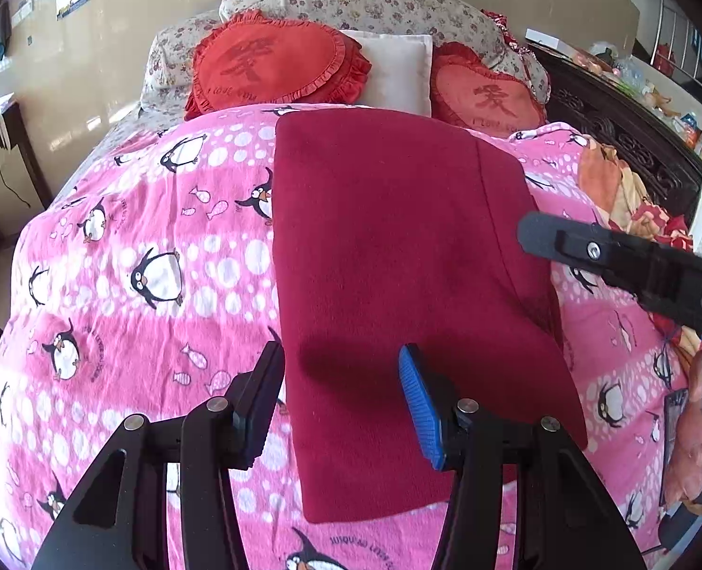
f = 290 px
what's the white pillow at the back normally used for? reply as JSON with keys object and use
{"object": "white pillow", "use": "supporting the head while resting or sleeping"}
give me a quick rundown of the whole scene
A dark red folded cloth lies on a bed covered in pink fabric with a penguin print. Red ruffled cushions and a white pillow sit at the far end, with a cluttered dark wooden surface off to the right. Black gripper fingers, one with a blue pad, reach in from the bottom of the view.
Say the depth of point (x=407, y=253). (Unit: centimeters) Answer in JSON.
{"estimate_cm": 15.1}
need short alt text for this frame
Black gripper over a dark red folded cloth on a pink penguin-print bedcover.
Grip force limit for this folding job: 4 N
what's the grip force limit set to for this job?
The grip force limit is 4 N.
